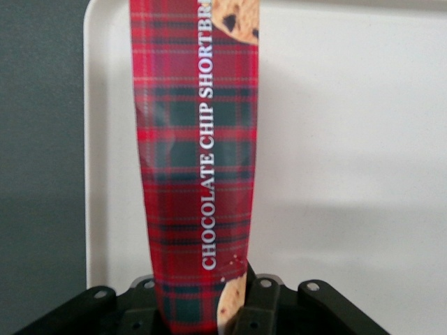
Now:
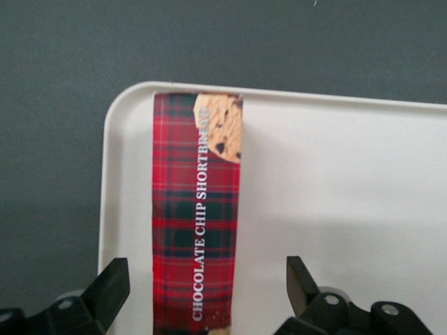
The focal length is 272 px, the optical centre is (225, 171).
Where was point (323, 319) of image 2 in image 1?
on the gripper
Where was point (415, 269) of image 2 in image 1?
[434, 193]
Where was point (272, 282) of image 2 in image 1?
[280, 210]
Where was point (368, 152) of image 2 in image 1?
[385, 63]
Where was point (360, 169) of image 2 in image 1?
[376, 83]
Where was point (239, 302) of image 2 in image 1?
hidden
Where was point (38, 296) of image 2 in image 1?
[24, 230]
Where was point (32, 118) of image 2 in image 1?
out of view
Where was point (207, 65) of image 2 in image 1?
out of view
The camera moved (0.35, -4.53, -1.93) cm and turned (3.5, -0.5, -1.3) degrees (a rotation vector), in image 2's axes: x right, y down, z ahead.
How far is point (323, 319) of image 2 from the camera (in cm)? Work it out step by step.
Match in image 1: it moves with the camera, so can't triangulate
Depth ≈ 9.2 cm
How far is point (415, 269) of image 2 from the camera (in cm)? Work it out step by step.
Match in image 1: (434, 193)
Lens distortion: small
With the camera's turn undone = (434, 193) rotated by (-3.5, 0.5, 1.3) degrees = (439, 215)
Parallax in y = 215 - 269 = -54 px
Pixels from centre = 215 - 171 = 44 px
Depth = (focal length × move down - pixels from centre × move ahead) / parallax = (272 × (-4.53) - 44 × (-1.93)) / (-54) = (-1232.16 - (-84.92)) / (-54) = -1147.24 / (-54) = 21.2 cm
